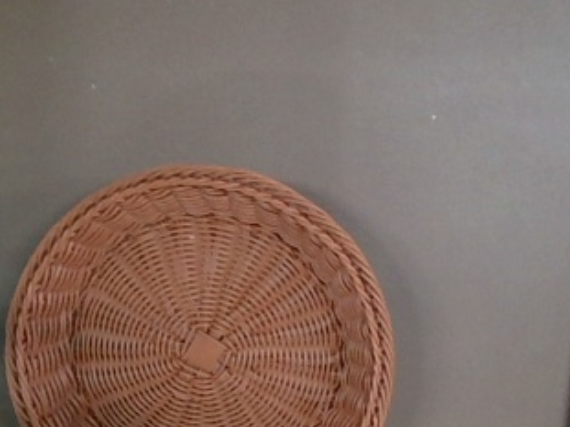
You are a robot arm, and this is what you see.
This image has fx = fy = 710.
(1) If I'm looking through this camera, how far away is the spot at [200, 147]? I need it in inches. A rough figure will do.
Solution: 23 in
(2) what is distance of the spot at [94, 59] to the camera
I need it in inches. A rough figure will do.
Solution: 23 in
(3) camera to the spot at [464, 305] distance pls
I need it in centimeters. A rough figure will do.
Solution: 57 cm
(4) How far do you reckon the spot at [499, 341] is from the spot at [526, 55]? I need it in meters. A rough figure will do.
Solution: 0.23 m
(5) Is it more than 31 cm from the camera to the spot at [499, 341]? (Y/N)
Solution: Y
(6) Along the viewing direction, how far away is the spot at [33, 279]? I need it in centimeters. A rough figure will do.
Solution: 53 cm
